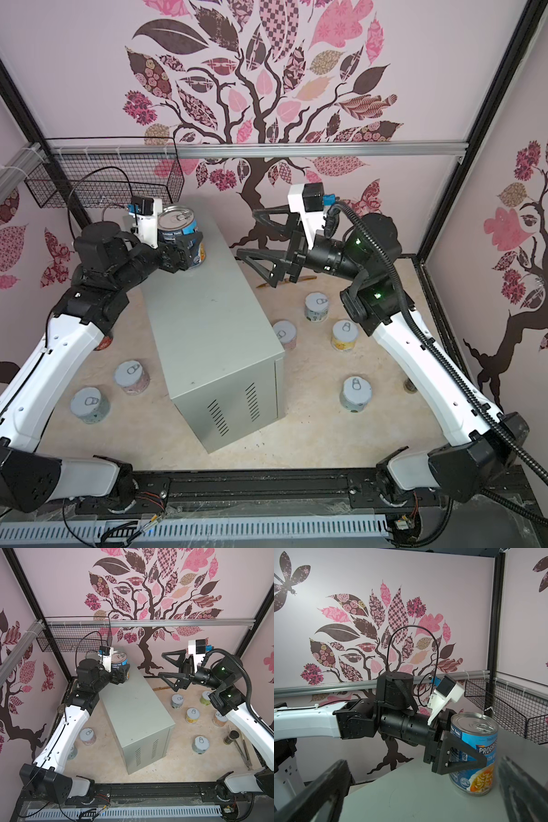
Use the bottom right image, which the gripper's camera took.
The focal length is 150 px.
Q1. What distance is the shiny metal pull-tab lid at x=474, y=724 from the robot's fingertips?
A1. 20.4 cm

